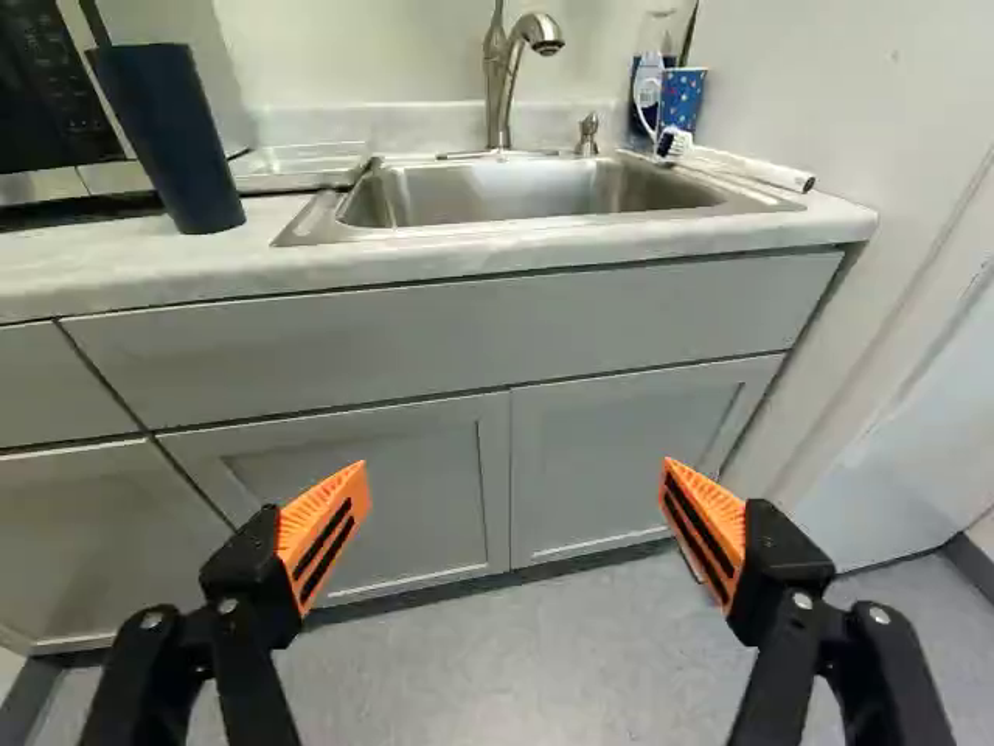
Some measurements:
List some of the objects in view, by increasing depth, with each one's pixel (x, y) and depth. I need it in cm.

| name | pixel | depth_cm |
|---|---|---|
| dark blue tumbler | [156, 94] | 32.8 |
| gray cabinet | [438, 470] | 58.9 |
| white cleaning brush | [676, 143] | 64.3 |
| gray cabinet | [587, 454] | 64.3 |
| silver faucet | [502, 52] | 66.5 |
| clear plastic tray | [337, 165] | 69.5 |
| blue polka dot cup | [682, 89] | 70.9 |
| stainless steel sink | [396, 198] | 73.4 |
| clear plastic bottle | [656, 52] | 77.0 |

